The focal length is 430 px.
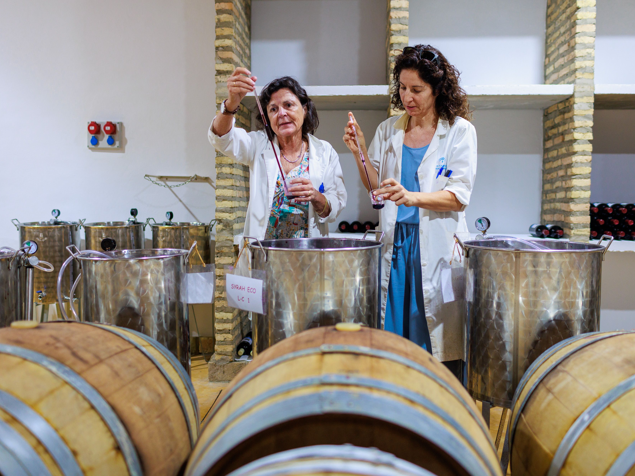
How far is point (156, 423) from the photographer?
32.1 inches

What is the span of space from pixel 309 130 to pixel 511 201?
6.44ft

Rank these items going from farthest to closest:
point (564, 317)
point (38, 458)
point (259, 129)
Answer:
point (259, 129) → point (564, 317) → point (38, 458)

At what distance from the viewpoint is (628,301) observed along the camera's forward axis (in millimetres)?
3448

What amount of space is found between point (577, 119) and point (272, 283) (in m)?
2.71

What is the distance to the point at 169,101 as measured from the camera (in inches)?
144

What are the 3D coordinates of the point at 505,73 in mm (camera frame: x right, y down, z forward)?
(1507, -1319, 3455)

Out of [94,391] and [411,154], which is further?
[411,154]

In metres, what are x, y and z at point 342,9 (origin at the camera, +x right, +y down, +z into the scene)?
(0.21, -1.87, 3.53)

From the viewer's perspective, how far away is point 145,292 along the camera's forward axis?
1228 millimetres

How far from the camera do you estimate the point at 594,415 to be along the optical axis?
76 cm

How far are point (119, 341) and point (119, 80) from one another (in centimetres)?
342

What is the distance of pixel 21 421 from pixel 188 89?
340 centimetres

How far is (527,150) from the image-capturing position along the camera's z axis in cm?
347

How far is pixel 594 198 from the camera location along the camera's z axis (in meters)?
3.48

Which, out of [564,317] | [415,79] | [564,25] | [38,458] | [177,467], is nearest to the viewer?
[38,458]

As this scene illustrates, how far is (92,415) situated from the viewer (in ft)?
2.39

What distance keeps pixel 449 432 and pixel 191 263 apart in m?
2.39

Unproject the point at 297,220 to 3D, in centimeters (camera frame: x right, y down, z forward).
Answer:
(-10, -9, 221)

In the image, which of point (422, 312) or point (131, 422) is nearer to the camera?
point (131, 422)

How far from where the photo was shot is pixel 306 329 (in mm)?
1047

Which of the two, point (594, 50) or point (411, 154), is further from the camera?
point (594, 50)

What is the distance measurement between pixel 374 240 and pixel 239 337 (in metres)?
1.82
